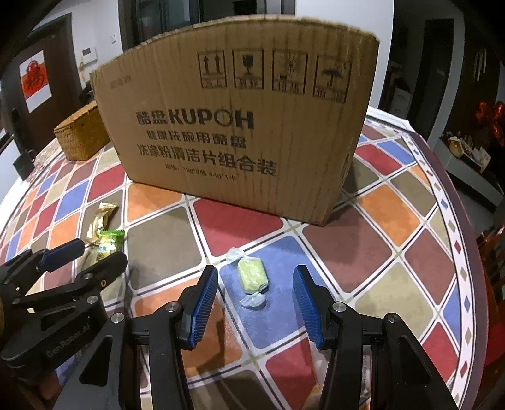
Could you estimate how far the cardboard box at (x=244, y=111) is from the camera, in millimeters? Roughly 101 millimeters.
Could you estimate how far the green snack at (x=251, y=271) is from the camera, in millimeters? Roughly 131 millimeters.
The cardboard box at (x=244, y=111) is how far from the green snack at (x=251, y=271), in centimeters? Roughly 10.3 centimeters.
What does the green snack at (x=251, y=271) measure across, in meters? Roughly 0.018 meters.
